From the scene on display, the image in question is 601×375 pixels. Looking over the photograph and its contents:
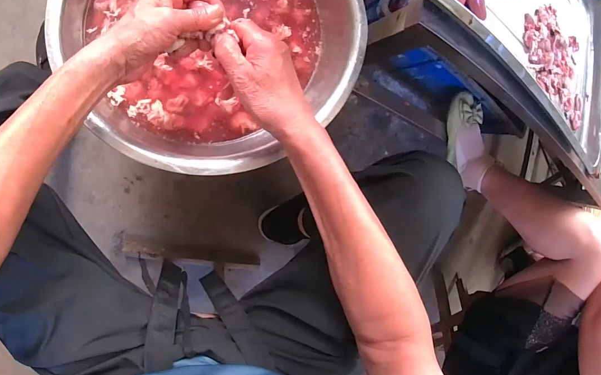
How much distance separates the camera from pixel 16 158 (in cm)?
18.8

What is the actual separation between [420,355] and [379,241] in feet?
0.378

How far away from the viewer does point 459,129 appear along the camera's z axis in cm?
71.6

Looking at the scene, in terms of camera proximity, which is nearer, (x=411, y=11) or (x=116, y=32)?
(x=116, y=32)

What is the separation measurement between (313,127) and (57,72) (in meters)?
0.222

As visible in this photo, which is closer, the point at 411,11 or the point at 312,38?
the point at 411,11

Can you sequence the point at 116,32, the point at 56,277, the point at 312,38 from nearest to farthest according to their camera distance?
1. the point at 116,32
2. the point at 56,277
3. the point at 312,38

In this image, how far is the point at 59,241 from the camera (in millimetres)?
281

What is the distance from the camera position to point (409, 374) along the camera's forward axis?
0.257 meters

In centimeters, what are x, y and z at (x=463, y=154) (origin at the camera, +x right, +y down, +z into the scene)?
(38.0, -7.0, 72.7)

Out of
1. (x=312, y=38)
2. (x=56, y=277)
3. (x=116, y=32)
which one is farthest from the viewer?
(x=312, y=38)

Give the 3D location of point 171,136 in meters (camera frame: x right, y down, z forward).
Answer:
(-0.156, -0.062, 0.396)

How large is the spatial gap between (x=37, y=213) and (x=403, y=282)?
0.365m

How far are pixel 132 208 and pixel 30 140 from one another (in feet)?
1.626

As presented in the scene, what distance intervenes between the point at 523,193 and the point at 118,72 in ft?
2.352

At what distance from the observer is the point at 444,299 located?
924 millimetres

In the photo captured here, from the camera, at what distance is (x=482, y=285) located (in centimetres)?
108.0

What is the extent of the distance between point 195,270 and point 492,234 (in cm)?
96.7

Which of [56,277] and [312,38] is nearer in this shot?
[56,277]

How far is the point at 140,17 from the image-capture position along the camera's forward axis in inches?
9.18

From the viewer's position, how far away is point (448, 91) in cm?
80.7

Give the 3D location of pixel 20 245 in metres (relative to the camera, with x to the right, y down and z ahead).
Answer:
(-0.259, 0.061, 0.242)

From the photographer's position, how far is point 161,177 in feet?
2.204
